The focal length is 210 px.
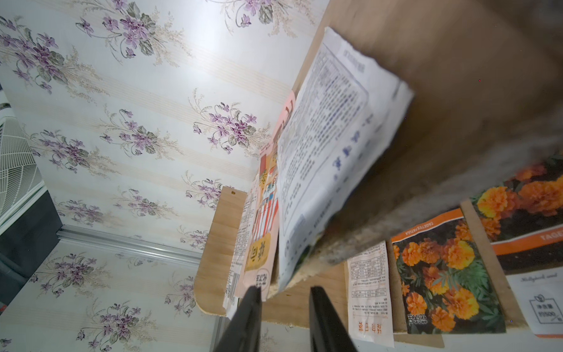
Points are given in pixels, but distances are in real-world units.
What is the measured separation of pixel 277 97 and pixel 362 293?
1.179 feet

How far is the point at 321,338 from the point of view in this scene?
7.1 centimetres

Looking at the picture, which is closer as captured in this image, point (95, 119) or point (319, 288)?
point (319, 288)

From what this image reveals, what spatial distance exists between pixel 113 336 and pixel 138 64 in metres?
0.68

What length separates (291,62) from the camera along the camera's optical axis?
0.38 meters

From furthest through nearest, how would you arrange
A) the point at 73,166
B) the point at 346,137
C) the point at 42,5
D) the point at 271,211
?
the point at 73,166, the point at 42,5, the point at 271,211, the point at 346,137

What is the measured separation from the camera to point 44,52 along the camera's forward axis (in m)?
0.38

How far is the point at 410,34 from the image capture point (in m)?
0.07

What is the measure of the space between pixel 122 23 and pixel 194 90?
137 mm

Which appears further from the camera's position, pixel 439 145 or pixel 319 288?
pixel 319 288

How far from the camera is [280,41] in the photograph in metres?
0.36

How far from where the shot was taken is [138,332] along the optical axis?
0.62 metres

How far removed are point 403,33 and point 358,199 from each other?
57 mm

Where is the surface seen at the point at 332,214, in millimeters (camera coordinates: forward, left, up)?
(84, -20, -14)

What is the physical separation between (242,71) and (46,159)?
55.2cm

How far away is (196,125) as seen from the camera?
465 millimetres

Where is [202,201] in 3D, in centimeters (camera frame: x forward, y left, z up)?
(61.5, 22.6, -6.9)

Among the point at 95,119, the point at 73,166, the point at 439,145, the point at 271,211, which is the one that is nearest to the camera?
the point at 439,145

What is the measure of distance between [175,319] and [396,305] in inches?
26.46

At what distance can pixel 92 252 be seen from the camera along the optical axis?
27.15 inches

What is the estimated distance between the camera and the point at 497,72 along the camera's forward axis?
0.04 m

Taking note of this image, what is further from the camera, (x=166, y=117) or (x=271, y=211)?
(x=166, y=117)

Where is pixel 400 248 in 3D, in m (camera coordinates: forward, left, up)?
(0.300, -0.168, -0.095)
